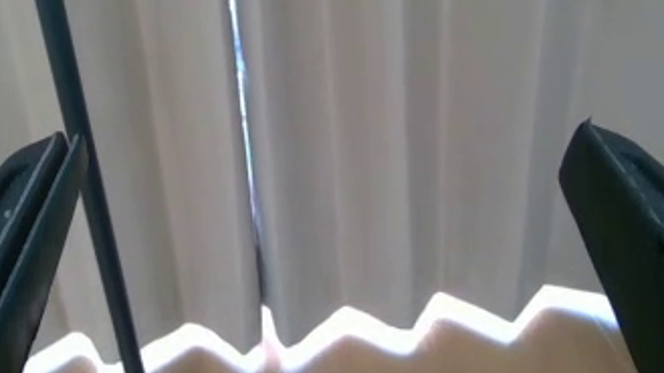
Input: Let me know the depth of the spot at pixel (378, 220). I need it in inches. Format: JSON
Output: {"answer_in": 38.5}
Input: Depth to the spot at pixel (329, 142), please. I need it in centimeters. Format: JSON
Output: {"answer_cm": 92.4}
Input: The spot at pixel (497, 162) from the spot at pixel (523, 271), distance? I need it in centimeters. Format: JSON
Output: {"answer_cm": 20.0}
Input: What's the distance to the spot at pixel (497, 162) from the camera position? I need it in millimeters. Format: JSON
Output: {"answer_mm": 946}
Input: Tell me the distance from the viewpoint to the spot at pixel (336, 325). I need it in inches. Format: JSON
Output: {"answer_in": 43.0}
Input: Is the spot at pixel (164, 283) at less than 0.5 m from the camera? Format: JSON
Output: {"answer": false}
